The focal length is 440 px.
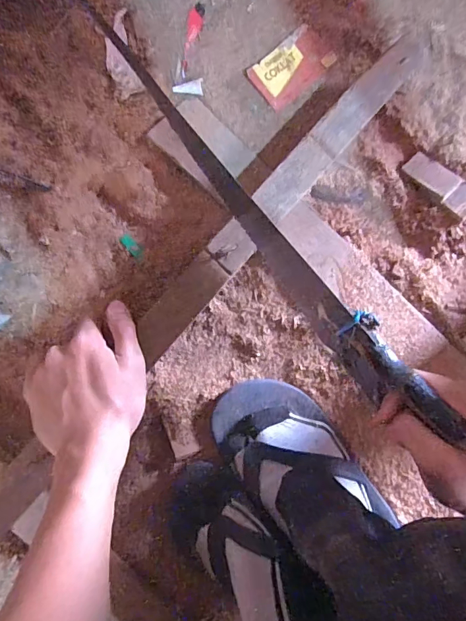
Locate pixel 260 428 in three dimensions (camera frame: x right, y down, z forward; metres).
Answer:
(0.029, 0.121, 0.448)

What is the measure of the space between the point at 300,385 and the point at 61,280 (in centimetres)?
27.3

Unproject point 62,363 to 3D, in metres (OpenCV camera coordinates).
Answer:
(-0.137, 0.043, 0.357)

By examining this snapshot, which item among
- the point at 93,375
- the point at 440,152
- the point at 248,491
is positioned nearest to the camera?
the point at 93,375

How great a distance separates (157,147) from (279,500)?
0.379 m

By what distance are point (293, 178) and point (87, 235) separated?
21.4 centimetres

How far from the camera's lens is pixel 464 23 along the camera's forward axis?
1.575 feet

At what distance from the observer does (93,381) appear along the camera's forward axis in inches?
13.84

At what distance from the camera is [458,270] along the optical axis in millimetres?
481

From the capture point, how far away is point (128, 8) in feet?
1.419

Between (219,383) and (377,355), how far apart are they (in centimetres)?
19.8

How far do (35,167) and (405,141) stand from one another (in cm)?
39.6

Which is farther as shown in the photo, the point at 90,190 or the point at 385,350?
the point at 90,190

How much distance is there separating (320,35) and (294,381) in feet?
1.226

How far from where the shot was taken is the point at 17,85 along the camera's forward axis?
0.443 m

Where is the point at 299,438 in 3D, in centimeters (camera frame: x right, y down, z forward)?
(6.8, 13.0, 44.5)

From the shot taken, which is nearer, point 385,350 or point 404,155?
point 385,350

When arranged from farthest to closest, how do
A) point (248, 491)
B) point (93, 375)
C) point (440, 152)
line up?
point (440, 152) → point (248, 491) → point (93, 375)

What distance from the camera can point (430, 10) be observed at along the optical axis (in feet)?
1.563

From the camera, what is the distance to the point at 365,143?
0.491 m

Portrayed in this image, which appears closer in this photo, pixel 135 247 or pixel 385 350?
pixel 385 350

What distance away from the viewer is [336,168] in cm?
49.0

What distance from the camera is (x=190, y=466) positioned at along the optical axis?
453 mm
